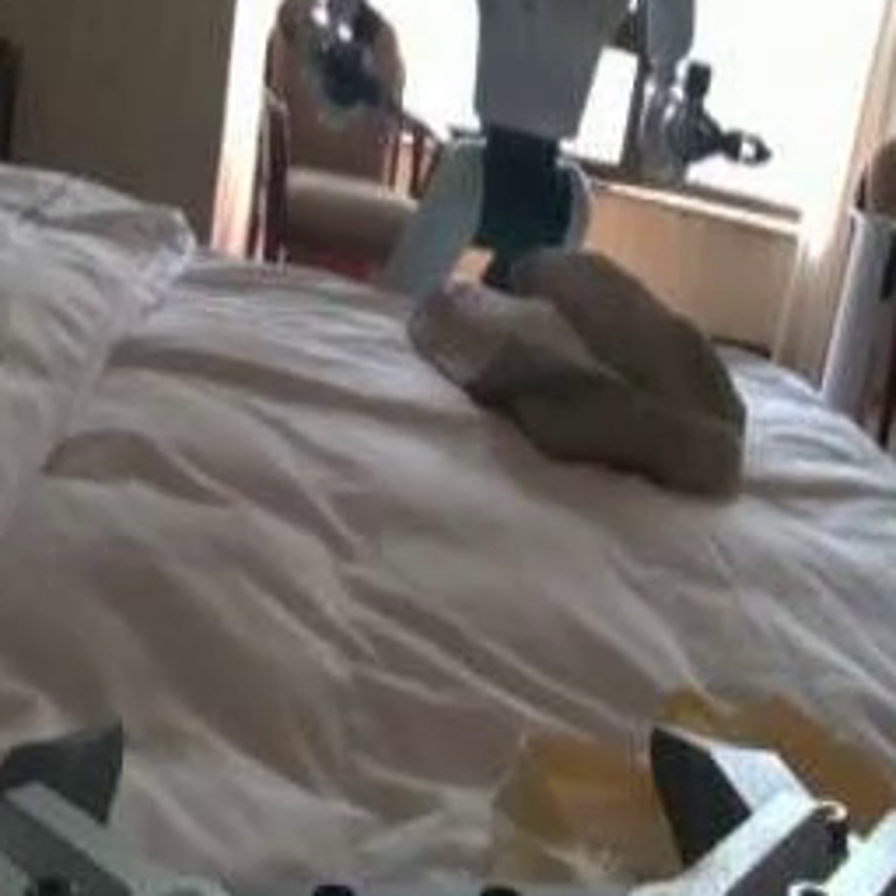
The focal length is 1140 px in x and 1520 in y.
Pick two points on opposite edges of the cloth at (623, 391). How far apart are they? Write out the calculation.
Physical size ≈ 39.6 cm
Opposite edges: (492, 291), (737, 478)
Apparent size = √((737 - 492)² + (478 - 291)²) = 308 px
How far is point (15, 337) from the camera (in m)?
1.080
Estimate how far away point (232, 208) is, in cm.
375.3
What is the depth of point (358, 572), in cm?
92.6
